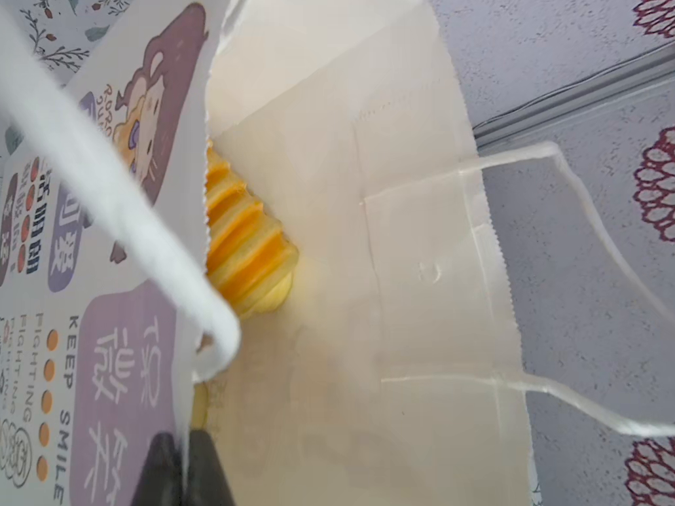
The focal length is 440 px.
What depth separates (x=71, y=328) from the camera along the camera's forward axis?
5.56 inches

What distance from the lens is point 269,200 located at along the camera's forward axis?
0.257 m

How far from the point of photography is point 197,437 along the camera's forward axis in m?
0.087

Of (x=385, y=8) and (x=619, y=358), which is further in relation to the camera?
(x=619, y=358)

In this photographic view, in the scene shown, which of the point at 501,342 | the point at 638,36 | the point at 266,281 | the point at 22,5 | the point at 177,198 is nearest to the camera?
the point at 177,198

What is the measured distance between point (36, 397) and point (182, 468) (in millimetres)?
120

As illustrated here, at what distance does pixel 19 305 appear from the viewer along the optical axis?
194 mm

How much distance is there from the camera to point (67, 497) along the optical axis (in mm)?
125

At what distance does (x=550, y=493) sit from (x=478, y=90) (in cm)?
59.1

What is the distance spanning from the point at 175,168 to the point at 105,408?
66 mm

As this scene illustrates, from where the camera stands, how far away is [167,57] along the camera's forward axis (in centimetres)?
11.4

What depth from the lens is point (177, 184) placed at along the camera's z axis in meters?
0.097

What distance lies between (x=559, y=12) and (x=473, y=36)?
9.9 cm

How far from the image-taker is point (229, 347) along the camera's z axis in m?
0.100

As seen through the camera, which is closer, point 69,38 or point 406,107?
point 406,107

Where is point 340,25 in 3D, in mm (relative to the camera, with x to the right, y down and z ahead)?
(1, -100, 210)

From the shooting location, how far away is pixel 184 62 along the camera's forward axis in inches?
4.16

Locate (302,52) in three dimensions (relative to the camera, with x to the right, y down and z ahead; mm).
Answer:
(-17, -95, 221)

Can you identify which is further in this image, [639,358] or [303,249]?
[639,358]

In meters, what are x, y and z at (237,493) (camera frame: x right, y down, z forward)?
(-0.050, 0.111, 0.224)

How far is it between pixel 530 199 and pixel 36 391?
882mm

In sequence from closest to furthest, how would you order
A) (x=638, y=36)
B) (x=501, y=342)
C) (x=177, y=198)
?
(x=177, y=198) < (x=501, y=342) < (x=638, y=36)

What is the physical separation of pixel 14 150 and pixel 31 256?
154mm
